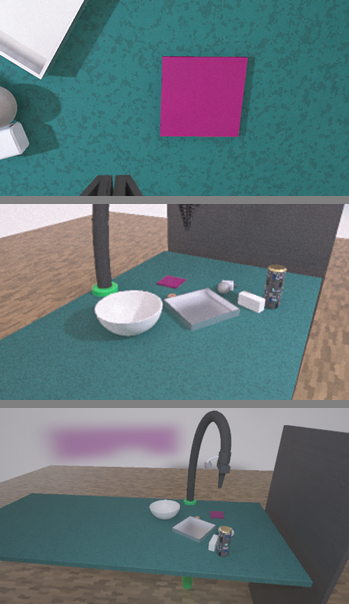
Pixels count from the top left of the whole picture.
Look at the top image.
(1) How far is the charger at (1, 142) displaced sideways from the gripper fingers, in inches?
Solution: left by 5.0 in
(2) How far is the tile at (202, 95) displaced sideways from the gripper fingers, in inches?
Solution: right by 3.0 in
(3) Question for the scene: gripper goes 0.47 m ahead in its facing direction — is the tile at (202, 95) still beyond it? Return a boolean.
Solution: false
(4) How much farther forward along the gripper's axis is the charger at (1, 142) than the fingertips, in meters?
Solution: about 0.181 m
